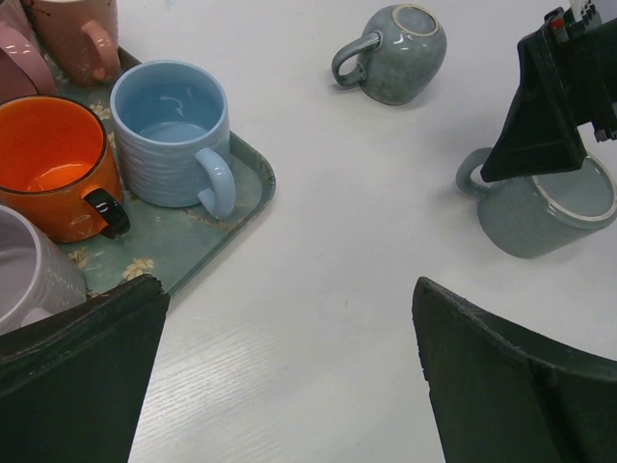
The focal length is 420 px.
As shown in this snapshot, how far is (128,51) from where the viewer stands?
0.461 m

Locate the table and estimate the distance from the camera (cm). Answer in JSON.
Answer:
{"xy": [289, 289], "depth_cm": 37.2}

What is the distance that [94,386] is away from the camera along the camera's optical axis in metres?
0.098

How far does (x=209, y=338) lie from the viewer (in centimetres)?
33.9

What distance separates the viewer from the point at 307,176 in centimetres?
43.2

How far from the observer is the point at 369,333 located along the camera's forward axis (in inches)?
14.50

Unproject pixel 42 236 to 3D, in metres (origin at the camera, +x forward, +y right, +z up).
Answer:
(0.265, -0.172, -0.003)

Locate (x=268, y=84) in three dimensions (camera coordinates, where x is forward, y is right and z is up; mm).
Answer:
(480, -46, 168)

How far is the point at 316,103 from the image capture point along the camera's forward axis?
48.1 cm

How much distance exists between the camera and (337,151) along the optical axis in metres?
0.455

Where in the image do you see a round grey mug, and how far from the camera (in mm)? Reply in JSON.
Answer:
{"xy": [401, 63], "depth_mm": 443}

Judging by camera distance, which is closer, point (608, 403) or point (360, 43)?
point (608, 403)

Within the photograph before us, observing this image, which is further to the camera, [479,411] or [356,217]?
[356,217]

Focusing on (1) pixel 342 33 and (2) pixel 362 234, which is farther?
(1) pixel 342 33

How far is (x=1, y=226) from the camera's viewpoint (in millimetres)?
283

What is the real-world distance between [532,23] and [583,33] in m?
0.442

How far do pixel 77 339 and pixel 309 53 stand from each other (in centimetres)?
49.3

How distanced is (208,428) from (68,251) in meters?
0.184

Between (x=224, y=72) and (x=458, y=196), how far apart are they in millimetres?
296
